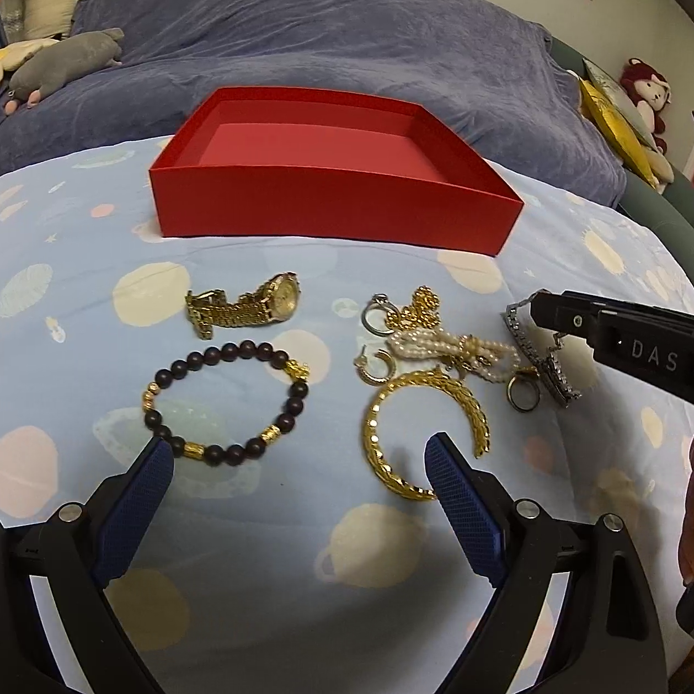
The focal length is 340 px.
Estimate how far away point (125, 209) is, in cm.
22.2
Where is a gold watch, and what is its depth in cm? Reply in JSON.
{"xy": [250, 305], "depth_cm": 15.8}
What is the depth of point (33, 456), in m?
0.11
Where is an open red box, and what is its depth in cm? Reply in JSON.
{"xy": [332, 210], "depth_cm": 19.3}
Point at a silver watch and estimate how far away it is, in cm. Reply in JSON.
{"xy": [545, 359], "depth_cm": 16.5}
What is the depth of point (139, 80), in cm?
58.8
